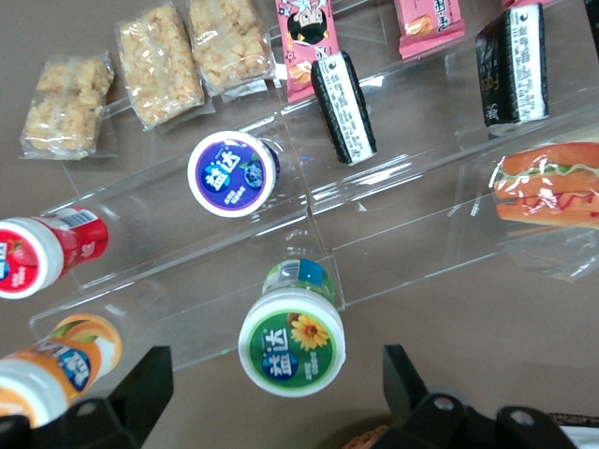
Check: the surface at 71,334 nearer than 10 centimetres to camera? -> No.
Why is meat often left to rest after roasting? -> Resting helps the meat hold on to its juices when it is cut.
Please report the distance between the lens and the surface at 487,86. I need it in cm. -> Around 27.0 centimetres.
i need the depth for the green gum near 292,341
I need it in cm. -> Around 18.1 centimetres.
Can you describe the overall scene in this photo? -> Various packaged snacks and small round-lidded containers are arranged on and around clear plastic trays on a brownish-grey surface. There are clear-wrapped pale, crumbly blocks, pink and black packets, and a packaged sandwich-like item. Dark gripper parts show along the bottom edge.
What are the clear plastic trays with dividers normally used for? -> Holding and sorting small items
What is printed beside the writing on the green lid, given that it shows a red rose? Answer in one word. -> Sunflower
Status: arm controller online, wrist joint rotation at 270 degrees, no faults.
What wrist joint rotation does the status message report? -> 270 degrees
